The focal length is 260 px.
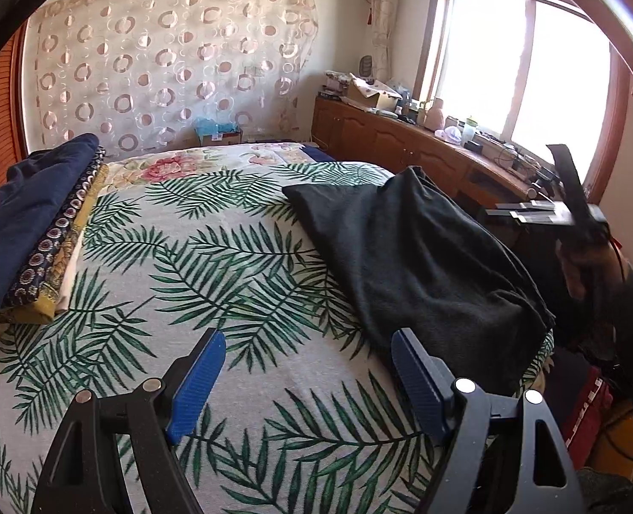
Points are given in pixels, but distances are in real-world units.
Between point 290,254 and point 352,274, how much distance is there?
6.3 centimetres

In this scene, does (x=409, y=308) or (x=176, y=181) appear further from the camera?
(x=176, y=181)

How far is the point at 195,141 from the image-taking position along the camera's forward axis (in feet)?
5.54

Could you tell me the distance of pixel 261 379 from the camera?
6.20 inches

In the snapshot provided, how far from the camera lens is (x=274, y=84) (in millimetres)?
1689

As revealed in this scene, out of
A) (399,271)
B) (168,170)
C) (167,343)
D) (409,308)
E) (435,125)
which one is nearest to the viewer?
(167,343)

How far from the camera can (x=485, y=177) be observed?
1.07 metres

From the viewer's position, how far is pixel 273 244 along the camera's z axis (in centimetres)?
26.5

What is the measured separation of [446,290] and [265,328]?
173mm

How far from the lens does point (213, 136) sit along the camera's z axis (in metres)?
1.55

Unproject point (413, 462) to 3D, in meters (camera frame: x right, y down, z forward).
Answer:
(0.065, 0.131, 0.123)

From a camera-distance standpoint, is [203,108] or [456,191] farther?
[203,108]

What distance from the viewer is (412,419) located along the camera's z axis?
0.485 ft

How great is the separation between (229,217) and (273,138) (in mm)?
1939

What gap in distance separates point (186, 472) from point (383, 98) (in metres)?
1.93

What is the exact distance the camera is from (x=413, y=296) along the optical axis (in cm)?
23.1

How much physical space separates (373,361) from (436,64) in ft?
6.88

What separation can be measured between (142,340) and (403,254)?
25.9 cm

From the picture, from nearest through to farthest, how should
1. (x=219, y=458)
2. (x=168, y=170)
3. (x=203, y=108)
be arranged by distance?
(x=219, y=458), (x=168, y=170), (x=203, y=108)

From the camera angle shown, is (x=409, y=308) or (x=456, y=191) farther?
(x=456, y=191)

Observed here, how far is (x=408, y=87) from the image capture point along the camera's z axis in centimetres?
161.1

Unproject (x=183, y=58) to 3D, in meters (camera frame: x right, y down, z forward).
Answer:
(-0.886, -1.372, 1.243)

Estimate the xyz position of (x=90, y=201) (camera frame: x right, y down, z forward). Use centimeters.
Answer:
(-27.5, -7.2, 22.8)
